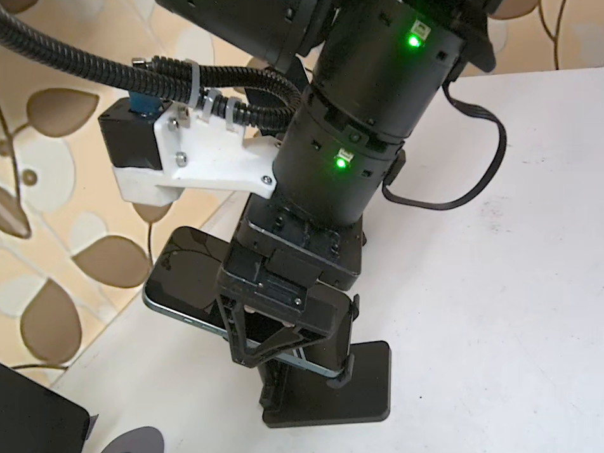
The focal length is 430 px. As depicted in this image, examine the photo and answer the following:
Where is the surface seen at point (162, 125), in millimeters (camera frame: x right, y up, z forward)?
(-68, 45, 225)

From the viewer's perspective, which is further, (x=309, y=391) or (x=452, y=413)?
(x=309, y=391)

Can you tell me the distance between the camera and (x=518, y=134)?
52.3 centimetres

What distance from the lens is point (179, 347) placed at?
0.487 m

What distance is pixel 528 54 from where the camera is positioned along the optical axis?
0.674 m

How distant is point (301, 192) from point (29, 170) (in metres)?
0.444

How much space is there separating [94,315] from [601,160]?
64.4 cm

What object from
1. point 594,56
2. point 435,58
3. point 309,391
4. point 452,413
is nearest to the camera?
point 435,58

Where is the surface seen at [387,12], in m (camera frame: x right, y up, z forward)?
(0.034, 0.075, 0.169)

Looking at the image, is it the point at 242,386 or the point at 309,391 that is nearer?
the point at 309,391

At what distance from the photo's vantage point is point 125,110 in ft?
0.762

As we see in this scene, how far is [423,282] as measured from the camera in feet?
1.349

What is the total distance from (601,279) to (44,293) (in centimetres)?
60.9

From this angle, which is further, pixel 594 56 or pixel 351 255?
pixel 594 56

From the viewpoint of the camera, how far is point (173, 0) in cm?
17.5

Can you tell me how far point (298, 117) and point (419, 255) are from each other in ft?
0.896

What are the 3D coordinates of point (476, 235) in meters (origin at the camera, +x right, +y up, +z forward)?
(0.182, -0.010, 0.428)

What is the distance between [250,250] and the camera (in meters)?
0.217

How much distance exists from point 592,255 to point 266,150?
0.308m

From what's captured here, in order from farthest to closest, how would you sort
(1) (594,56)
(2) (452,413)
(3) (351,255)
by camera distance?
1. (1) (594,56)
2. (2) (452,413)
3. (3) (351,255)

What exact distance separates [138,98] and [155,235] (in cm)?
45.4

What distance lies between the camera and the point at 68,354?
0.574m

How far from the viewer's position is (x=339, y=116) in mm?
196
